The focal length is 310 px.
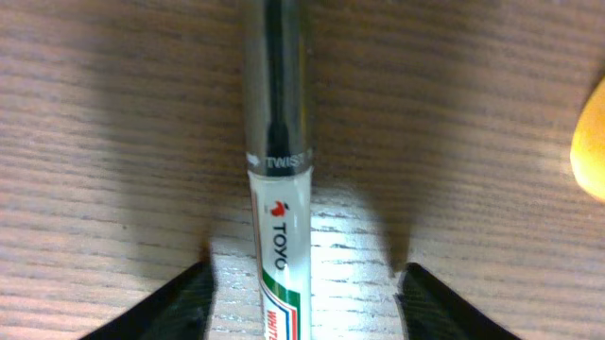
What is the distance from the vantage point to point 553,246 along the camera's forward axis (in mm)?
103

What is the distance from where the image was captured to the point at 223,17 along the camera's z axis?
7.0 cm

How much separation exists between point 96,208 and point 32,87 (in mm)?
34

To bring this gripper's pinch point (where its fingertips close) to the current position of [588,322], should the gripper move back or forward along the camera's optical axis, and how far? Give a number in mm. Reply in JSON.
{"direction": "forward", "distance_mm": 25}

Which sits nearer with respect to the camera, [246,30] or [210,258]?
[246,30]

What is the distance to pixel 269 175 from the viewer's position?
0.068 meters

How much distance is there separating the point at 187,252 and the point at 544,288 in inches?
4.95

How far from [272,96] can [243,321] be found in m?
0.082

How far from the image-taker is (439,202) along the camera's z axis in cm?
9.3

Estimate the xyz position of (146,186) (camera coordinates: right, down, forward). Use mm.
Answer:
(-44, 4, 84)

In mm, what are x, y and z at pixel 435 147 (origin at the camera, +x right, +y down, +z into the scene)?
(37, -7, 86)

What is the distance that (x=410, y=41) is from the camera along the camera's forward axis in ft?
0.245

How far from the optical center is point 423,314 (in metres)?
0.078

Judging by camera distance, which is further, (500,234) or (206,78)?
(500,234)

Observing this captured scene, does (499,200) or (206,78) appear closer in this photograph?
(206,78)

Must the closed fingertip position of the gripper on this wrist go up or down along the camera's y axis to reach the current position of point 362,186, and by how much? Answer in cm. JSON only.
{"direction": "up", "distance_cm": 2.9}

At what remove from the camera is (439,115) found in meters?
0.083

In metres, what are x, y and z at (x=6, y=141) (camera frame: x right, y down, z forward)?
(-0.075, -0.008, 0.077)

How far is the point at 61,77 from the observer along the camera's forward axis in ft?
0.236

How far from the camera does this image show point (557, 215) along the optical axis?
99 millimetres

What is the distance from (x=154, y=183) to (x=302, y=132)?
4.6 cm

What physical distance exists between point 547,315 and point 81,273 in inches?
6.52

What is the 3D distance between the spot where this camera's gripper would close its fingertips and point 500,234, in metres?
0.066

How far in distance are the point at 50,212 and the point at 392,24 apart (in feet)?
0.341

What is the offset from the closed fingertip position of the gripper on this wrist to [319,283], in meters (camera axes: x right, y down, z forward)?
(0.006, 0.004, 0.007)
